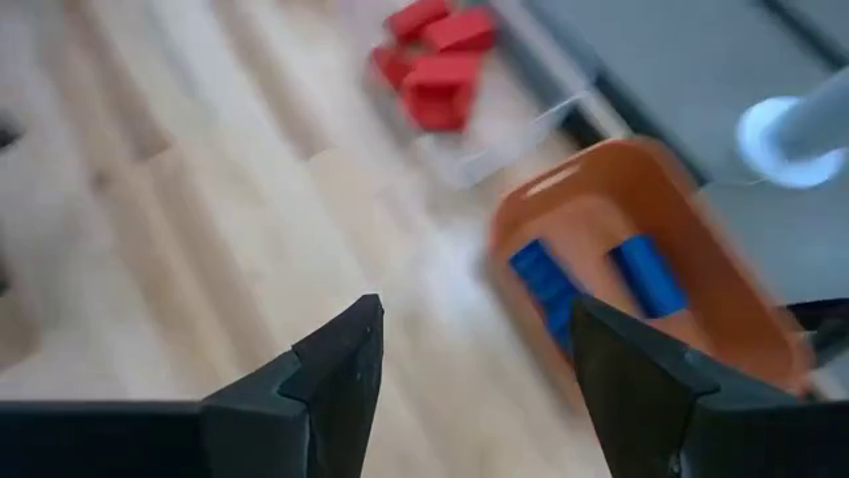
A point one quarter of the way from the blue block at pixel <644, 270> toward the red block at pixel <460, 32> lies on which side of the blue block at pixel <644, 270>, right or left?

Left

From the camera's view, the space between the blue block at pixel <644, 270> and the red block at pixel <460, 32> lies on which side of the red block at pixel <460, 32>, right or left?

Right

